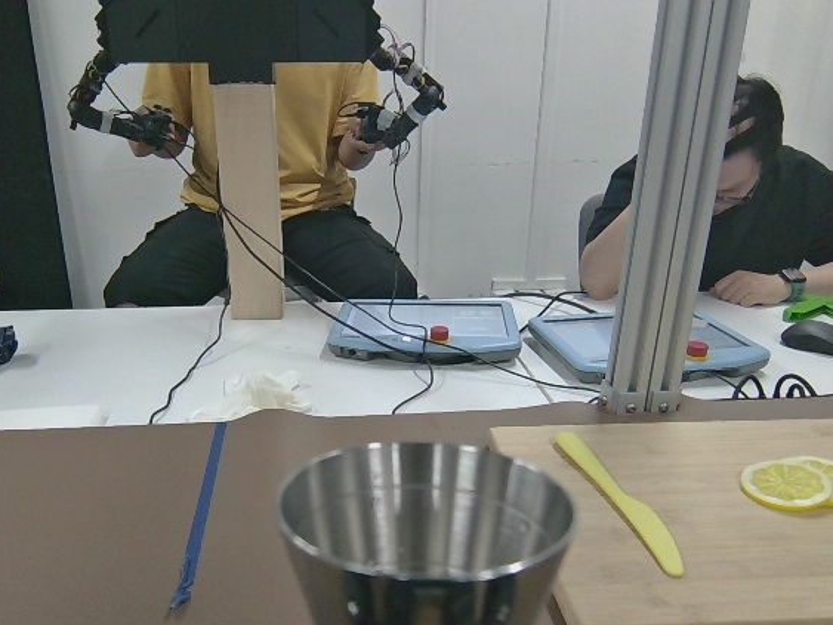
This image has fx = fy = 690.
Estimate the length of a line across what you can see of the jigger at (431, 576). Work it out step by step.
Actual span ≈ 4.1 cm
Opposite edges: (298, 576), (554, 576)
Span in the image = 554 - 298 = 256 px
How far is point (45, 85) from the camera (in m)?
2.201
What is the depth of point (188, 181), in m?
1.648
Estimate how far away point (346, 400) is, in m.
0.927
